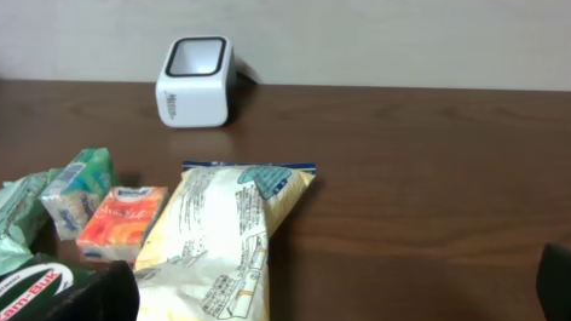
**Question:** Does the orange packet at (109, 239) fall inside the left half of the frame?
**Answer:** yes

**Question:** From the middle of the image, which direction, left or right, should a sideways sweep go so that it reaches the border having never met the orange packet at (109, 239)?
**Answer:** right

